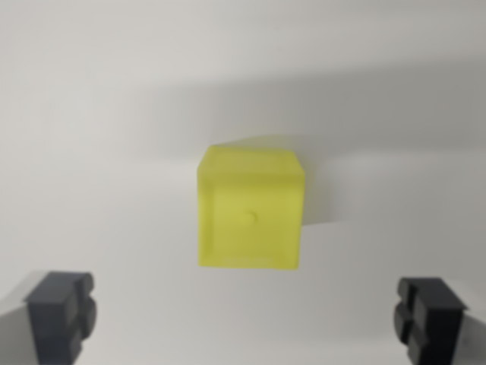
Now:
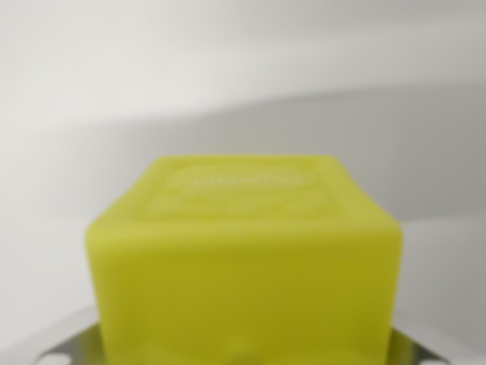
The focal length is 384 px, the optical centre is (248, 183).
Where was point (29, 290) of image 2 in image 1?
[93, 249]
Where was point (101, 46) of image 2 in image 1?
[158, 88]
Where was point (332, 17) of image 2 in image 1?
[309, 78]
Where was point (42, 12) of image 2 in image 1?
[121, 64]
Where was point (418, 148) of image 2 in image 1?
[363, 164]
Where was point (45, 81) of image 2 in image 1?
[119, 109]
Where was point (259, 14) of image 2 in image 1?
[262, 74]
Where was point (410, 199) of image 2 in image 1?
[357, 198]
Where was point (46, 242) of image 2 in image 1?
[109, 216]
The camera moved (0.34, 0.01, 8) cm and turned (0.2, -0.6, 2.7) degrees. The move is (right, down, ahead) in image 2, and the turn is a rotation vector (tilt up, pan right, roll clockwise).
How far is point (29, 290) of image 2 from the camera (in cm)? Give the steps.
In image 1: (93, 249)
Lens distortion: small
With the camera's turn undone = (93, 249) rotated by (-0.2, 0.6, -2.7) degrees = (101, 257)
Shift in x = 101 - 29 = 72 px
Pixels from centre = 101 - 248 = -147 px
Depth = (focal length × move right - pixels from centre × move ahead) / shift = (384 × 0.34 - (-147) × 8) / 72 = (130.56 - (-1176)) / 72 = 1306.56 / 72 = 18.1 cm
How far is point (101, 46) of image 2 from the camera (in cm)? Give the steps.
In image 1: (158, 88)
Lens distortion: small
With the camera's turn undone = (158, 88) rotated by (-0.2, 0.6, -2.7) degrees = (158, 94)
Shift in x = 158 - 101 = 57 px
Pixels from centre = 158 - 248 = -90 px
Depth = (focal length × move right - pixels from centre × move ahead) / shift = (384 × 0.34 - (-90) × 8) / 57 = (130.56 - (-720)) / 57 = 850.56 / 57 = 14.9 cm
